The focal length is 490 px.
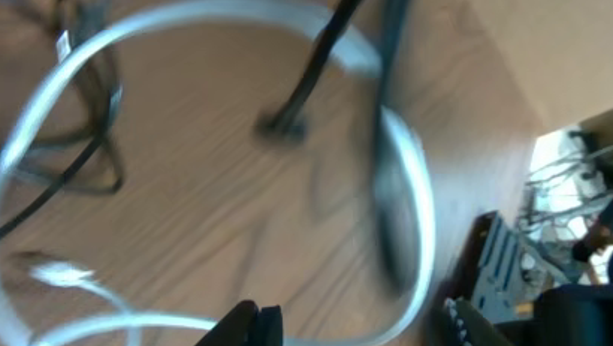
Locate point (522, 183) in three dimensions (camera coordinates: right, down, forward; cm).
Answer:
(32.9, 1.6, 71.0)

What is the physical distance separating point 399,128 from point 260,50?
0.614 ft

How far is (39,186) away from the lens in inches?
11.06

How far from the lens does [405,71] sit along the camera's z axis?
588 mm

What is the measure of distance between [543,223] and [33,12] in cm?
275.5

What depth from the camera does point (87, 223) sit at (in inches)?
11.45

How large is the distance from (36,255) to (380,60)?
0.404 m

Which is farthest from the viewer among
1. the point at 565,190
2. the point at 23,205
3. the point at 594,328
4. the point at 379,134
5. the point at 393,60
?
the point at 565,190

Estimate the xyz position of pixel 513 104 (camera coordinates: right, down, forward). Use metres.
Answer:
(0.354, -0.117, 0.795)

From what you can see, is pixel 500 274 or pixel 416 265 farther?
pixel 500 274

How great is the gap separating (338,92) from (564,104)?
0.551 meters

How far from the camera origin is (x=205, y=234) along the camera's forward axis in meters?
0.337

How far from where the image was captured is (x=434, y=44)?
0.663 m

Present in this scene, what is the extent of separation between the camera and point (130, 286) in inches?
11.60

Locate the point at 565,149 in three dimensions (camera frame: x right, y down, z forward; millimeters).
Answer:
(1823, -167, 3238)

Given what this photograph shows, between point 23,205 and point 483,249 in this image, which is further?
point 483,249

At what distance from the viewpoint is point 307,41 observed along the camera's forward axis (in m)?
0.478

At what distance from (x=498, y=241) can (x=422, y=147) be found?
5.68 inches

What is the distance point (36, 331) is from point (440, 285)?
1.178ft

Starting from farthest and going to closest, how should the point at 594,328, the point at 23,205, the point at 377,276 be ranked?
the point at 377,276, the point at 594,328, the point at 23,205

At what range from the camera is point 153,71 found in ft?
1.157

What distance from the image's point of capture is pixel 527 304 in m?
0.533
